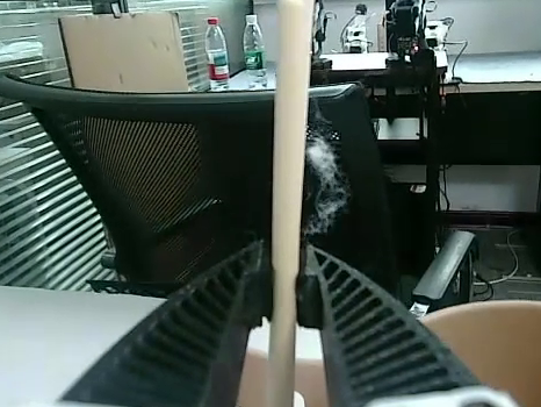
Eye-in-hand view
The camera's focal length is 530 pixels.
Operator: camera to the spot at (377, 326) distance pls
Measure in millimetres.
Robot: 98
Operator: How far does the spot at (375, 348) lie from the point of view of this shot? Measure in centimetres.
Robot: 9.3
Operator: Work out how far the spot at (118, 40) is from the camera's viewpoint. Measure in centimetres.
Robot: 112.6
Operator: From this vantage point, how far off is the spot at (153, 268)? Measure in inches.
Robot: 28.9
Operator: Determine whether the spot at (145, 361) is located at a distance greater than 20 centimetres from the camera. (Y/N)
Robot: N
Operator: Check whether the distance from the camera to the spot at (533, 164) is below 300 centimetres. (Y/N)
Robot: Y
